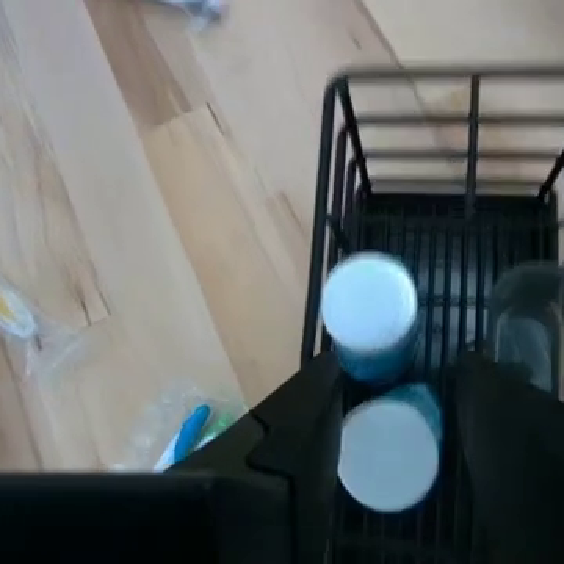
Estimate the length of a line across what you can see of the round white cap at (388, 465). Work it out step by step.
Real span ≈ 2.3 cm
Edges: (388, 400), (388, 511)
Span in pixels = 511 − 400 = 111 px
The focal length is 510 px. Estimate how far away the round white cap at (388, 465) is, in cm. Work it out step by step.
Depth = focal length × real span ÷ span in pixels = 510 × 2.3 ÷ 111 = 10.6 cm
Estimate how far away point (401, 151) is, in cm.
23.4
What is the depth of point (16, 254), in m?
0.25
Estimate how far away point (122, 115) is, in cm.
25.9
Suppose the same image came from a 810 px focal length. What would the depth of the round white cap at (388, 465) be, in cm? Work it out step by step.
Depth = focal length × real span ÷ span in pixels = 810 × 2.3 ÷ 111 = 16.8 cm
